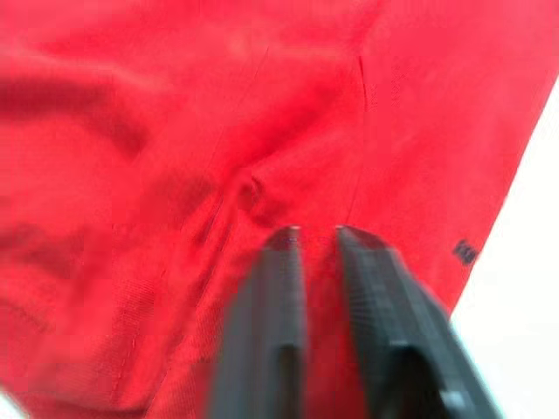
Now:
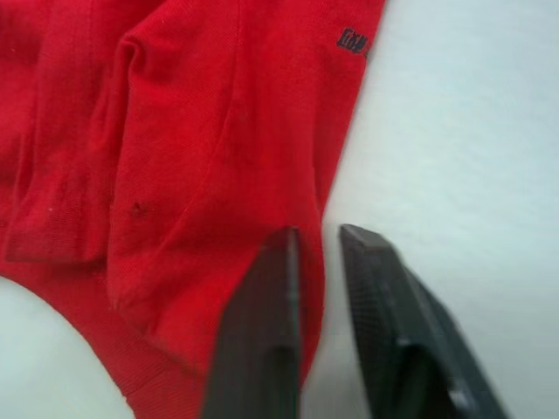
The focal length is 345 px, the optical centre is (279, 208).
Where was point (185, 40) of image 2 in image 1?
[301, 188]
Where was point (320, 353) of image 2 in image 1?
out of view
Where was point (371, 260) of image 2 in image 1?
on the gripper
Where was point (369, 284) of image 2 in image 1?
on the gripper
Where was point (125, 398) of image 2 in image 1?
out of view
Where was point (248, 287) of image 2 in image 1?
on the gripper
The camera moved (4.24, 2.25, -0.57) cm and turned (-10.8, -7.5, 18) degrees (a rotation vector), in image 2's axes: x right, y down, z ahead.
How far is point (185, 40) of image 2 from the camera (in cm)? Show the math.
Same point in image 1: (301, 188)
Lens distortion: small
Without the rotation = (301, 188) rotated by (10.8, 7.5, -18) degrees = (330, 108)
Shift in x = 330 - 185 = 145 px
Pixels from centre = 330 - 279 = 51 px
Depth = (focal length * move right - pixels from centre * move ahead) / shift = (345 * 4.24 - 51 * (-0.57)) / 145 = (1462.8 - (-29.07)) / 145 = 1491.87 / 145 = 10.3 cm
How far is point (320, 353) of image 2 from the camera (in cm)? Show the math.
Same point in image 1: out of view, so can't triangulate
Depth by eye ~ 9.2 cm
